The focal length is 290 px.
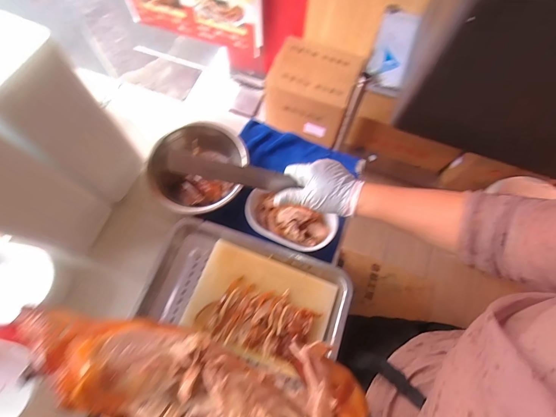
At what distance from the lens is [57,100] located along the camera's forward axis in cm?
38.8

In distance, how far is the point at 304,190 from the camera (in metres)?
0.446

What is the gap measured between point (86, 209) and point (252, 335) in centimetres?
35.7

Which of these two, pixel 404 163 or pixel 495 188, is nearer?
pixel 495 188

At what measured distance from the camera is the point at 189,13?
134.0 cm

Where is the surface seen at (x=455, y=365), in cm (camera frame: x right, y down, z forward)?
(13.7, 12.1, 22.3)

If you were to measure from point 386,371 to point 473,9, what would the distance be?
0.668 metres

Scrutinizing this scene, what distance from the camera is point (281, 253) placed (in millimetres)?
521

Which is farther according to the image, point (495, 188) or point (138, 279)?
point (495, 188)

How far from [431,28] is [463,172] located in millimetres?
631

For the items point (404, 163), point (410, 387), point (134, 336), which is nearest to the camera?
point (134, 336)

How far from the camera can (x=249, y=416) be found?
220mm

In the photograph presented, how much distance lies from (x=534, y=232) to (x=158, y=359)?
0.370 m

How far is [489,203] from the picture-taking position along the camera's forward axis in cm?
34.8

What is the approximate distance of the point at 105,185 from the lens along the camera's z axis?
526mm

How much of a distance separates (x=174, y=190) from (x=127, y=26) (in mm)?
2024

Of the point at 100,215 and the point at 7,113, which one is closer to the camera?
the point at 7,113

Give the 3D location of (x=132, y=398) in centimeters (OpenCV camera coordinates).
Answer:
(-10.6, 13.8, 21.0)

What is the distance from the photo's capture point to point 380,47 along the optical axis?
1020 millimetres

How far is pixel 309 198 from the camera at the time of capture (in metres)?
0.439

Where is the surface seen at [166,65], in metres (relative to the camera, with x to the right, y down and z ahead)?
(-0.772, -0.989, 1.991)

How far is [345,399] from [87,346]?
0.714 ft

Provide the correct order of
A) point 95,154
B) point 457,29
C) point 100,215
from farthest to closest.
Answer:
point 457,29, point 100,215, point 95,154
